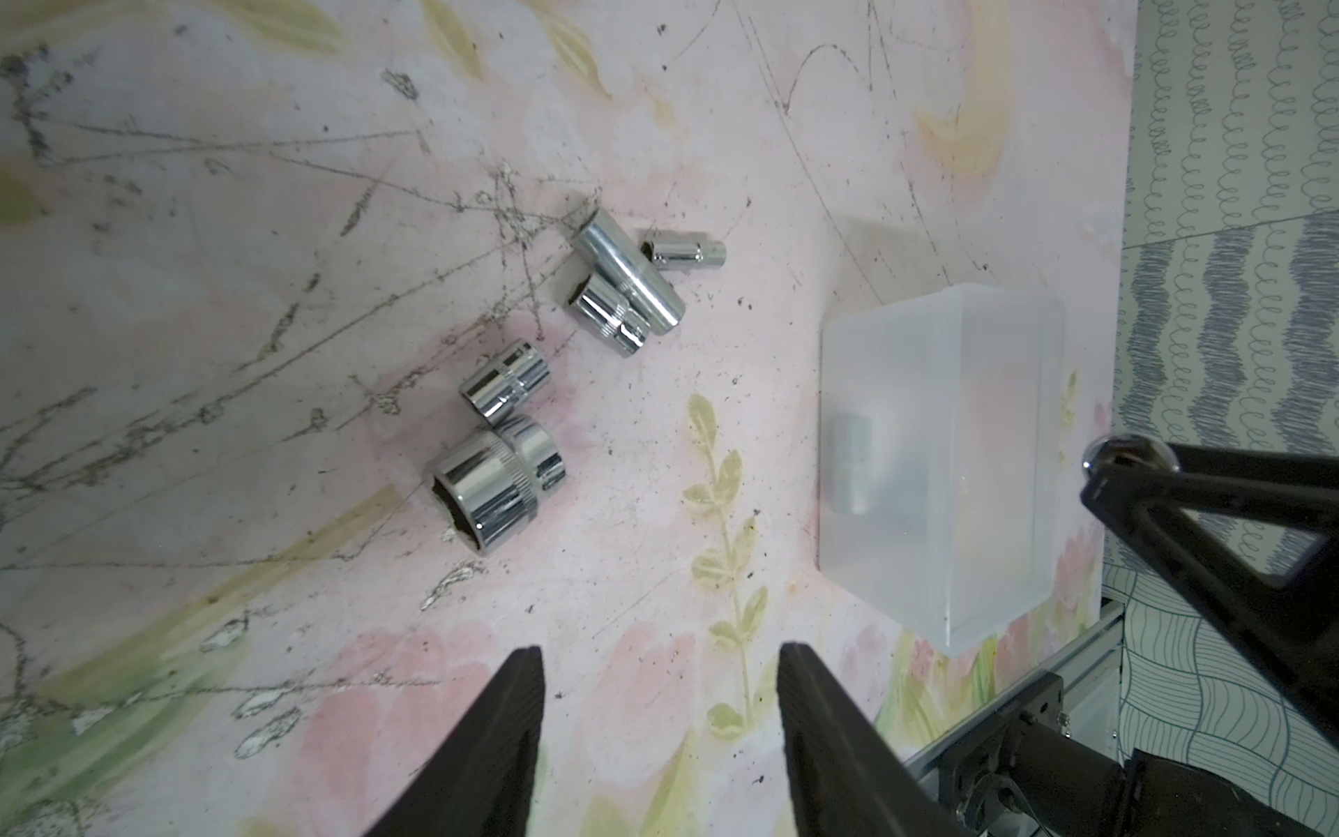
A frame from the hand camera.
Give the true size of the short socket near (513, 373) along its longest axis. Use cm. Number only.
2.5
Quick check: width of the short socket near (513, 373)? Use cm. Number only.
1.6
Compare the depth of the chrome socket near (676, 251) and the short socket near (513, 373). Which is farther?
chrome socket
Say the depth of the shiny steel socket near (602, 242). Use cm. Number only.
16.4
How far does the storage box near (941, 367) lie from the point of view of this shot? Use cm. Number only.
19.2
